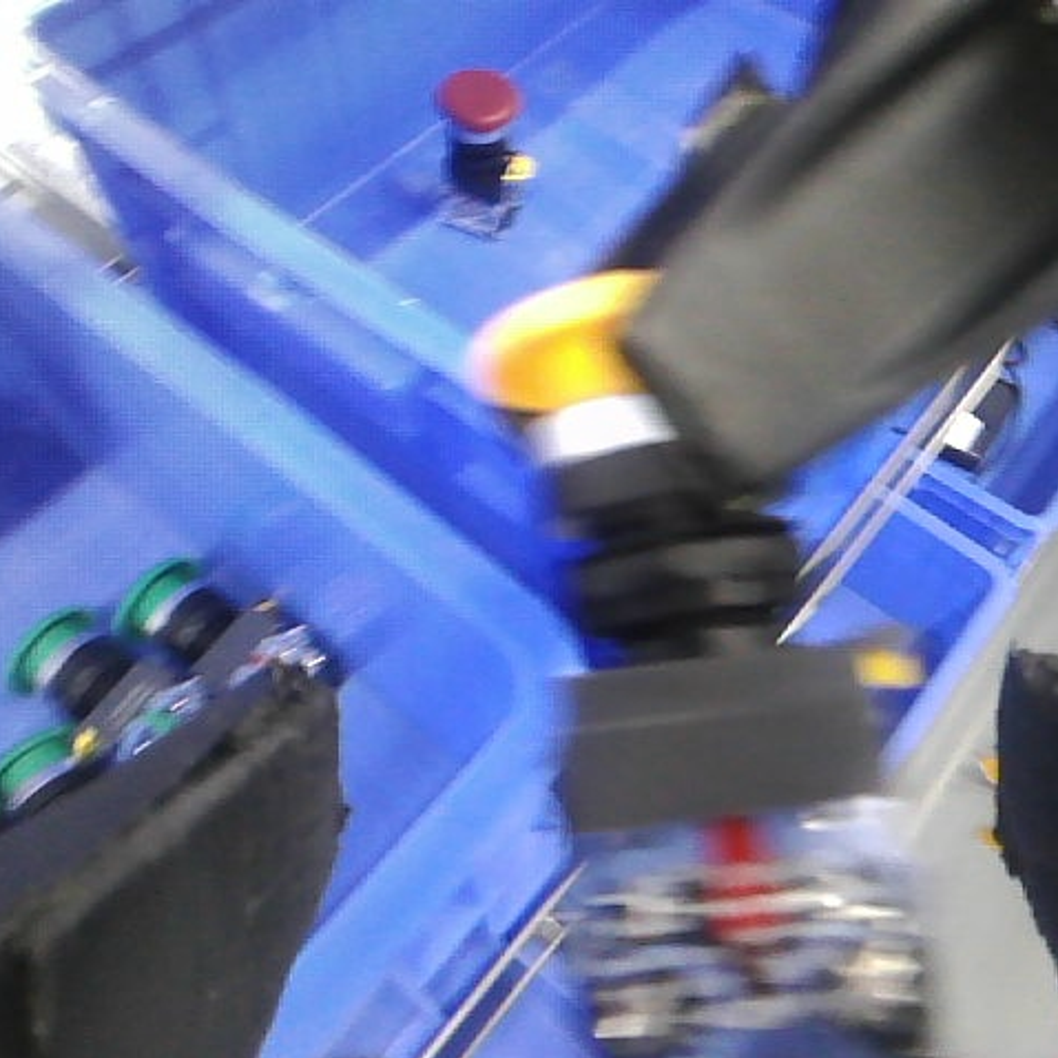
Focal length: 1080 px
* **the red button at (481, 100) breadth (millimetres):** 41
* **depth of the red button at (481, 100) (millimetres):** 539
